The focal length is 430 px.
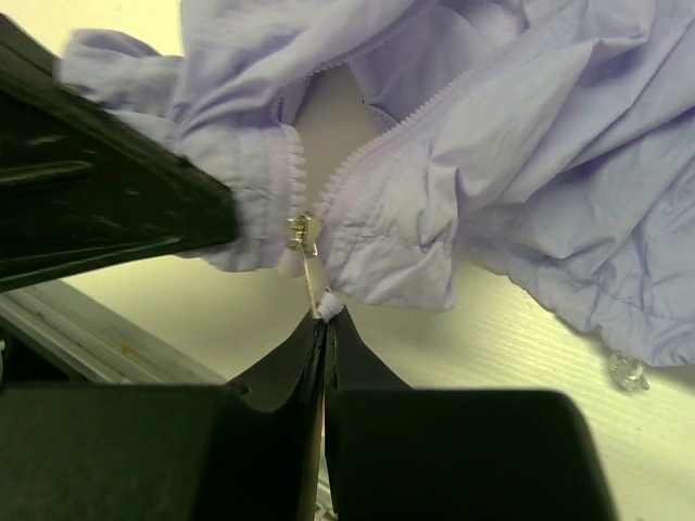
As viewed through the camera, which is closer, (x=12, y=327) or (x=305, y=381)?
(x=305, y=381)

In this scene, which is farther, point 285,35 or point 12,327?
point 12,327

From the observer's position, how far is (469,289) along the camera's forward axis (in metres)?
0.22

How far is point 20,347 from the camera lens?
0.36 meters

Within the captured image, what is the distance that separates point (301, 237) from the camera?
12.0cm

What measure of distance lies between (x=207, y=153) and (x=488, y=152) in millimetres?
84

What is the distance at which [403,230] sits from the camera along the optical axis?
0.401ft

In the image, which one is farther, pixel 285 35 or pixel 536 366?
pixel 536 366

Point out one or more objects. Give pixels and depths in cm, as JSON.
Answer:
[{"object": "slider", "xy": [300, 229], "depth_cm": 11.9}]

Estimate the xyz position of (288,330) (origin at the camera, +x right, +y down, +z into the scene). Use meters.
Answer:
(-0.037, 0.039, 0.263)

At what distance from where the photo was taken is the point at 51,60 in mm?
103

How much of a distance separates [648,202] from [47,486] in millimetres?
197

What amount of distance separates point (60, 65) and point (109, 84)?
0.039 feet

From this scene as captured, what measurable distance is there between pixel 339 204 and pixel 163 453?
9.7 cm

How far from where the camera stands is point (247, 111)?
0.11 meters

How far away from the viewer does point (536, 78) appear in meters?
0.15

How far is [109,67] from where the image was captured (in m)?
0.11

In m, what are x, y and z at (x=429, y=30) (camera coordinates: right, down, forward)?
(0.045, -0.131, 0.235)
